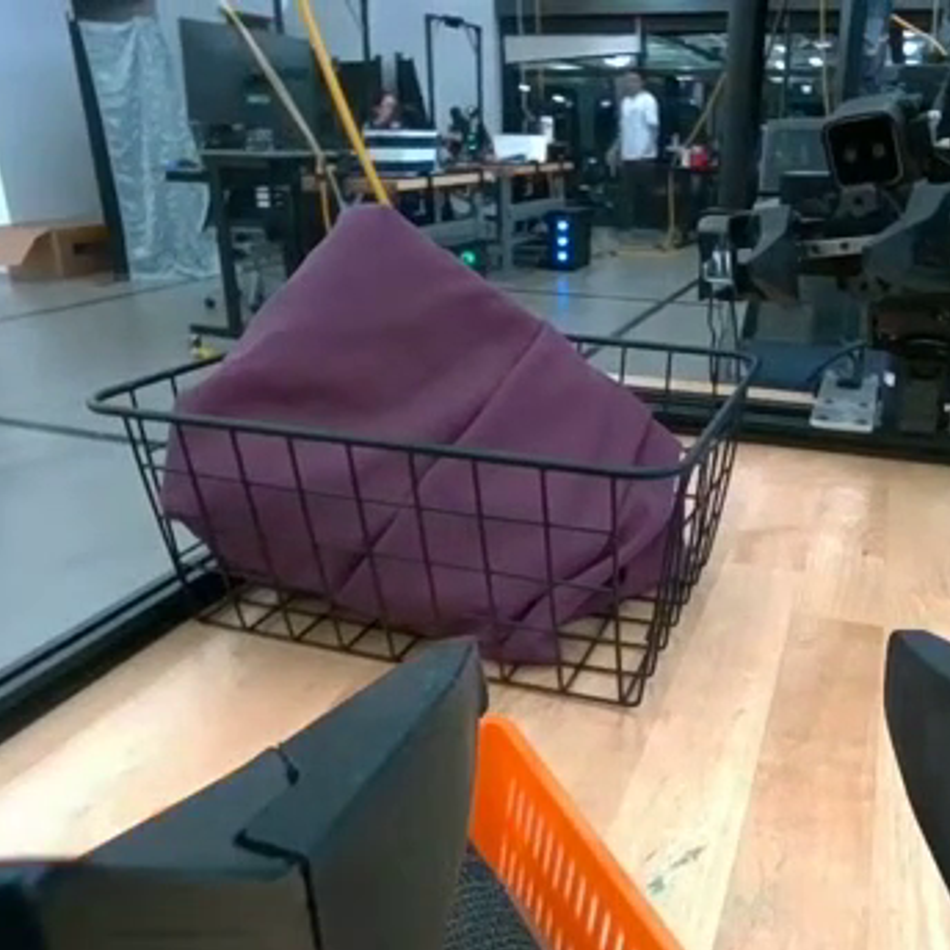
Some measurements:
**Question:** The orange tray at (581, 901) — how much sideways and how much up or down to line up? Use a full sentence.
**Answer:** Lining up the fingers on the orange tray at (581, 901) means moving them 1.7 cm to the left and 13.2 cm down.

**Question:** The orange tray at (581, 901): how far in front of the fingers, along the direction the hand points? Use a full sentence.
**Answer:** The approach depth from the fingertips to the orange tray at (581, 901) is about 9.9 cm.

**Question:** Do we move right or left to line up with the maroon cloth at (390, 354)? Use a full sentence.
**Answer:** In this image, the maroon cloth at (390, 354) sits on the gripper's left.

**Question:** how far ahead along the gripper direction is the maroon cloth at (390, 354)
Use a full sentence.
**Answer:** For the fingertips to be even with the maroon cloth at (390, 354), the arm must advance 34.5 cm.

